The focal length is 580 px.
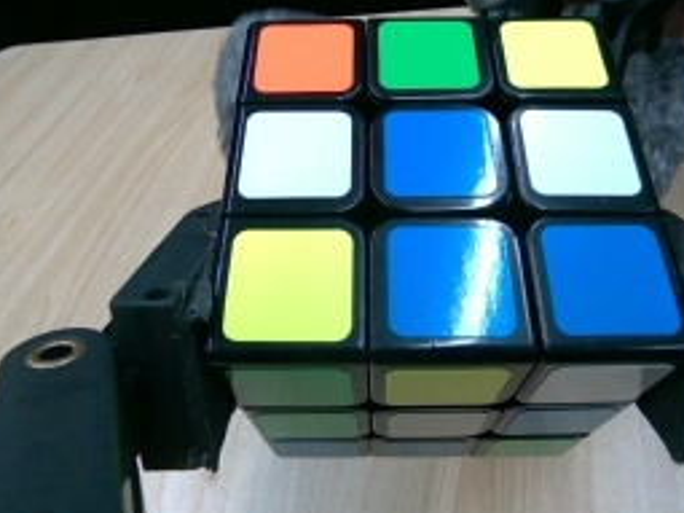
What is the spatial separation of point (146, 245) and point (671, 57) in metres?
0.275

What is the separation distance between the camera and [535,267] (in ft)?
0.247

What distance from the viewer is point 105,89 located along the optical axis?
0.478m

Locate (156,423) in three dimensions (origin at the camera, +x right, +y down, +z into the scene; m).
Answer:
(-0.024, 0.022, 0.079)

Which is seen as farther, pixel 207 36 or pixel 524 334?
pixel 207 36

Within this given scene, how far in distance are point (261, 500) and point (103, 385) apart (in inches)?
6.77

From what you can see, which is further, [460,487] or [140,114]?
[140,114]

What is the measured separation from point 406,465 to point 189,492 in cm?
8.5

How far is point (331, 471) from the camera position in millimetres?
221

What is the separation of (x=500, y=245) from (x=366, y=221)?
0.018 metres

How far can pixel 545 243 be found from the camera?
3.00 inches

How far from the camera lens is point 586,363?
72 millimetres

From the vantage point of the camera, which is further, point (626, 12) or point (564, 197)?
point (626, 12)

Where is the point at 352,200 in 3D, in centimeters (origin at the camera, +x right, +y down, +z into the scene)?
(0.2, -0.8, 8.0)

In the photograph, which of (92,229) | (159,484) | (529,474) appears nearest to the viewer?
(529,474)

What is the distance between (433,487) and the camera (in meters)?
0.208

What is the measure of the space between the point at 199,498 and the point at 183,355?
6.90 inches

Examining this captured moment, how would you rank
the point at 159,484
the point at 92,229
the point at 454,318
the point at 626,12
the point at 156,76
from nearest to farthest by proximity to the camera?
the point at 454,318, the point at 626,12, the point at 159,484, the point at 92,229, the point at 156,76

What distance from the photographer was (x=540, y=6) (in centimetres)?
16.9

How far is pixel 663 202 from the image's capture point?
27.5 centimetres

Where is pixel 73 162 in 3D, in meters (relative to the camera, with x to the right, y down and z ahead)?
(-0.183, -0.064, 0.413)

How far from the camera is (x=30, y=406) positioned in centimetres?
6.4
